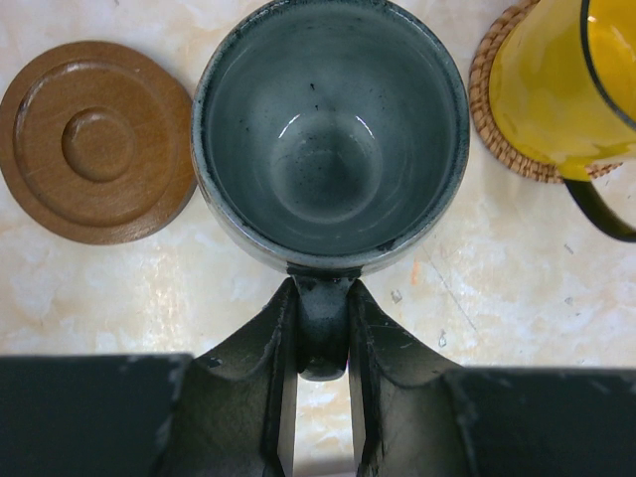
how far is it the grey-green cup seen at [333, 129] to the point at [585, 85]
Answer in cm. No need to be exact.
9 cm
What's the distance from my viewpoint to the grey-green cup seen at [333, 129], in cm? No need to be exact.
14 cm
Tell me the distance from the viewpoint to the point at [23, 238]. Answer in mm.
223 mm
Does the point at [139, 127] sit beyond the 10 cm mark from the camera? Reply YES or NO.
YES
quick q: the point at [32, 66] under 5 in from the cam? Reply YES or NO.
NO
